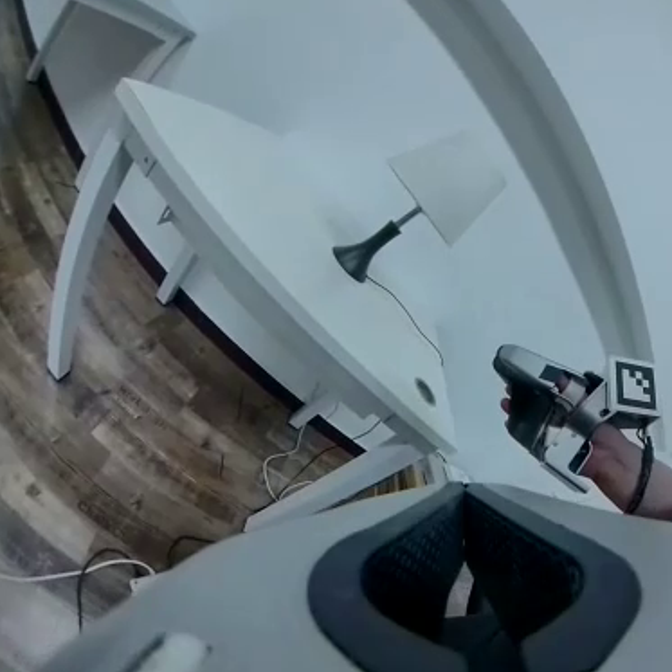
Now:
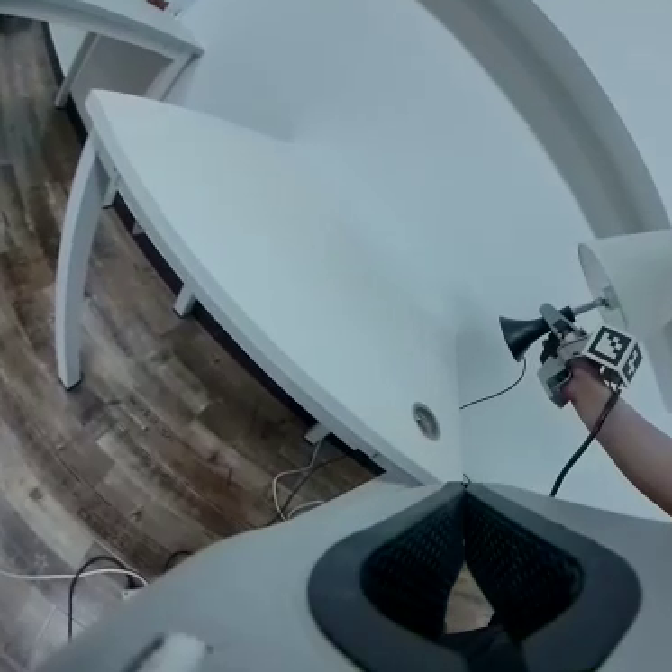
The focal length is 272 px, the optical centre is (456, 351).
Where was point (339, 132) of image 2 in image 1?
[335, 133]
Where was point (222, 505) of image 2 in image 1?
[218, 489]
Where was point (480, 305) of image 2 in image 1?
[457, 297]
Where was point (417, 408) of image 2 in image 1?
[417, 381]
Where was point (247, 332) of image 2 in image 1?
[294, 314]
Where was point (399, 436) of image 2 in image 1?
[408, 401]
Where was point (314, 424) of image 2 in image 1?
[299, 407]
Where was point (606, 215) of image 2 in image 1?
[569, 221]
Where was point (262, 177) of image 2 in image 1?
[275, 176]
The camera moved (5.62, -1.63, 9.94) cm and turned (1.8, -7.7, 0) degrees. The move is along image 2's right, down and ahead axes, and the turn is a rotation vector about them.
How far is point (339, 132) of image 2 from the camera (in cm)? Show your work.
Match in image 1: (335, 133)
Lens distortion: too large to triangulate
Depth by eye ≈ 60.0 cm
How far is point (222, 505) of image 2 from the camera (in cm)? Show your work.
Match in image 1: (218, 489)
Lens distortion: too large to triangulate
Depth by eye ≈ 59.1 cm
